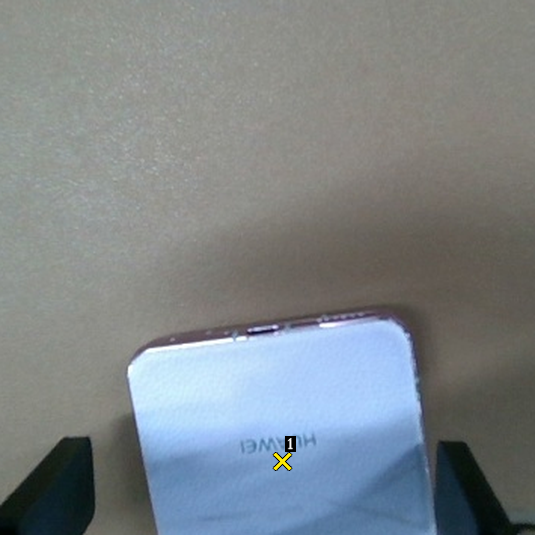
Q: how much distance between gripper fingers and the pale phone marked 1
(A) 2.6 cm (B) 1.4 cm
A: B
